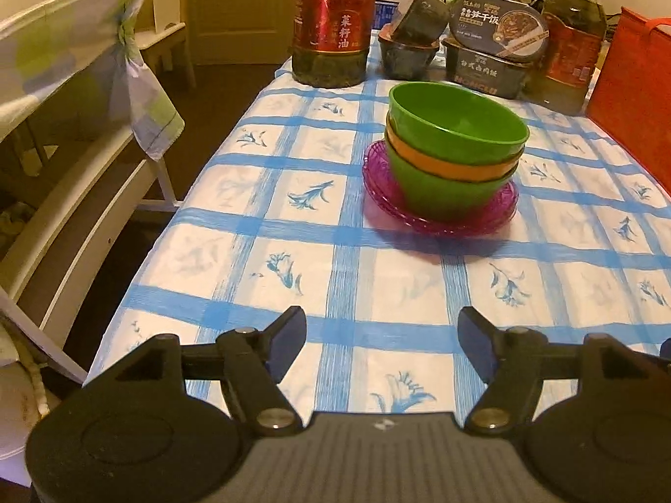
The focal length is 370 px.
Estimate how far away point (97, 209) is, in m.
0.656
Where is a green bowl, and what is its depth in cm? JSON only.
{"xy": [451, 116], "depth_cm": 42.2}
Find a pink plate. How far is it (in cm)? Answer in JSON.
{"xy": [383, 188], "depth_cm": 38.2}
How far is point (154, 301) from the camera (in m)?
0.297
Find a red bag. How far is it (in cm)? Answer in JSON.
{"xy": [661, 97], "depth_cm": 53.2}
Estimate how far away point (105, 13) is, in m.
0.499
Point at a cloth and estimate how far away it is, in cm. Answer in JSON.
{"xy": [276, 224], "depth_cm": 39.1}
